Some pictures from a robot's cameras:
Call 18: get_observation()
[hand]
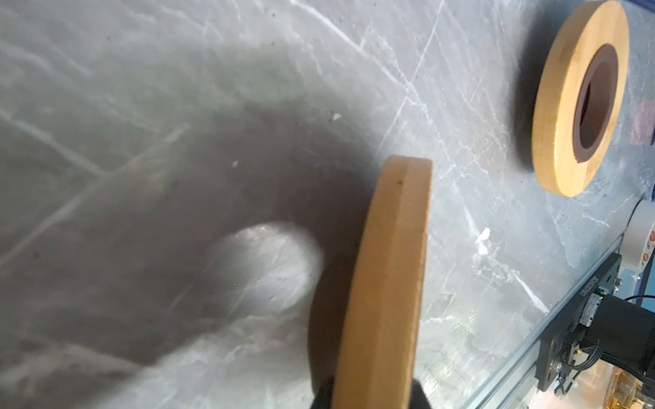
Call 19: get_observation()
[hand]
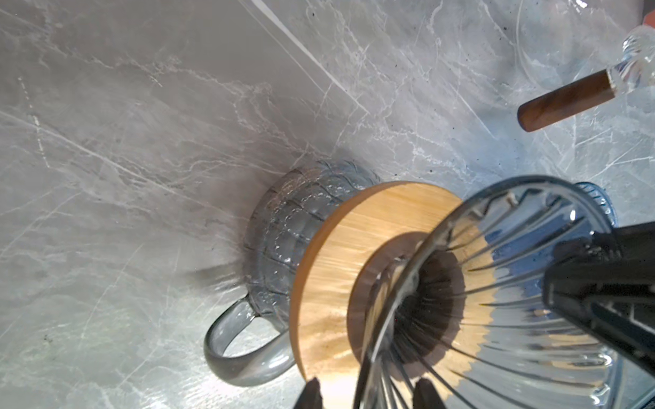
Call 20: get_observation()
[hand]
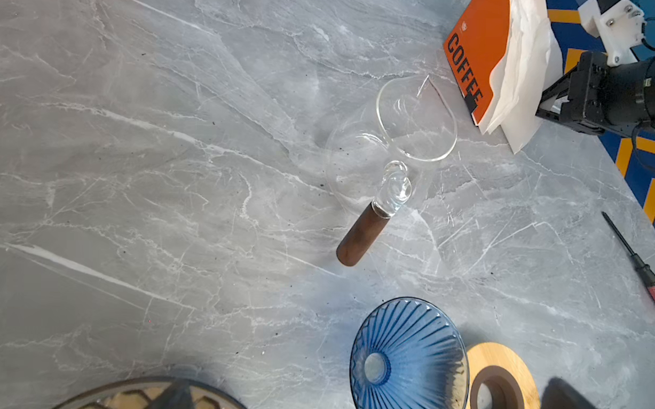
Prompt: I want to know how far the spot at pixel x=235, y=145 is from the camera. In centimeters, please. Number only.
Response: 36.2

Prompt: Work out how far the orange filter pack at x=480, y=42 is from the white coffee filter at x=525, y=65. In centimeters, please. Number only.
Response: 6.0

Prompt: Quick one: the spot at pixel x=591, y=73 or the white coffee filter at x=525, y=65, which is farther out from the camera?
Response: white coffee filter at x=525, y=65

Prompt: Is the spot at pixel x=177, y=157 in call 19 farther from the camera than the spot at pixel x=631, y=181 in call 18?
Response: no

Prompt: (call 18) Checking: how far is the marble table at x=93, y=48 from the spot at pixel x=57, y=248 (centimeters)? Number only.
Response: 4.1

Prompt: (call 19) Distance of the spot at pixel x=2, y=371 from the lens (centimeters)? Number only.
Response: 19.8

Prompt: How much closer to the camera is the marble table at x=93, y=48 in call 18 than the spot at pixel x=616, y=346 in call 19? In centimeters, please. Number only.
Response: 3.1

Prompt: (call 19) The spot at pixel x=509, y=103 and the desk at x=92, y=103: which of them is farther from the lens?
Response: spot at pixel x=509, y=103

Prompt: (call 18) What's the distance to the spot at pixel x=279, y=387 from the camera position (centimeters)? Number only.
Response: 13.6

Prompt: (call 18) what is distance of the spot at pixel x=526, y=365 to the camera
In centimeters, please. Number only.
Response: 31.0

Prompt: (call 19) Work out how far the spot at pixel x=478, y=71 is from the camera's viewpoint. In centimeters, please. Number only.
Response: 28.5

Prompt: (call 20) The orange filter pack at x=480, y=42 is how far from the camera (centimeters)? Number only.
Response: 41.4

